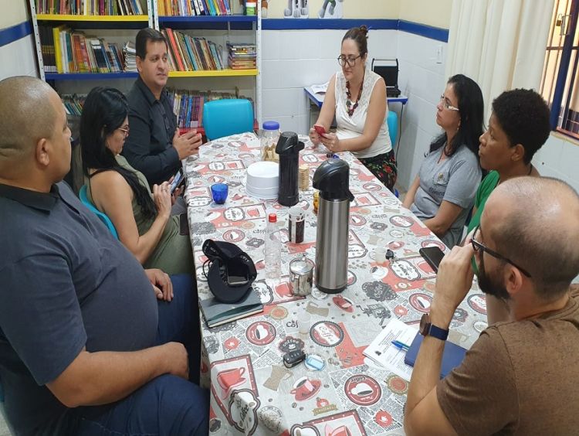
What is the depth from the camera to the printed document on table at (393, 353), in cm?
123.5
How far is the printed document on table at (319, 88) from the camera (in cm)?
410.2
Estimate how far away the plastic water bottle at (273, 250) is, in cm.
160.4
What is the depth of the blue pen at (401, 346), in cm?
124.1
